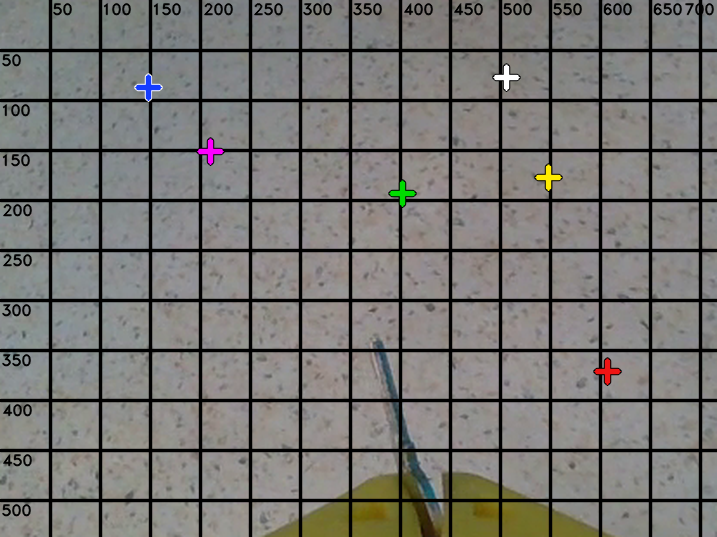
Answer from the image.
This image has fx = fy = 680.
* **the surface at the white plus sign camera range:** 28.8 cm.
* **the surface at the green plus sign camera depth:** 28.4 cm.
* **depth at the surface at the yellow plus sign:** 26.2 cm.
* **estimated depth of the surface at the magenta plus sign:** 33.1 cm.
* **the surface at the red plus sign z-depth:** 22.6 cm.
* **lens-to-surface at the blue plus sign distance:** 36.5 cm.
